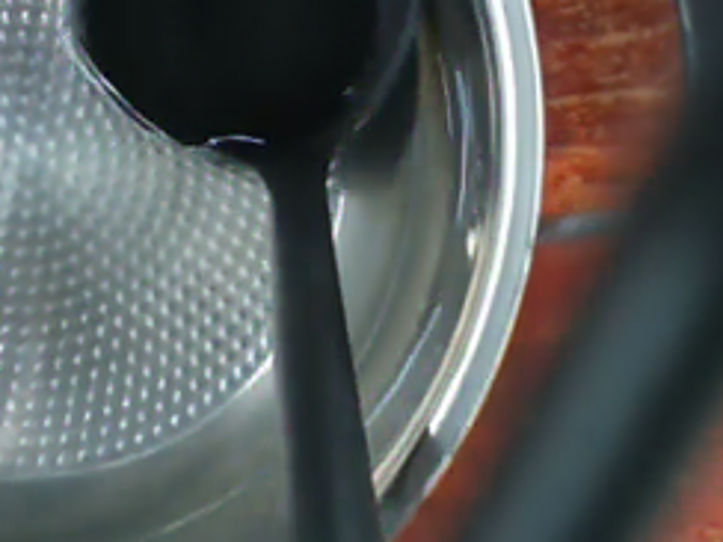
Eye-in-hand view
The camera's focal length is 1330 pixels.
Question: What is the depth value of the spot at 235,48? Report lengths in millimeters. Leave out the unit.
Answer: 317

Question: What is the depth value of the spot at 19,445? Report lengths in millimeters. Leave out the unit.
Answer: 395

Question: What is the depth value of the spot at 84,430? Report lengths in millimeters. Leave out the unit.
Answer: 395

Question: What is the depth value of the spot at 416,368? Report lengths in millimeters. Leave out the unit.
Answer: 339

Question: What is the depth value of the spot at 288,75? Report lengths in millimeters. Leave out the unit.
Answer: 318

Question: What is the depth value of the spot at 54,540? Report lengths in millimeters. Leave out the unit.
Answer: 384

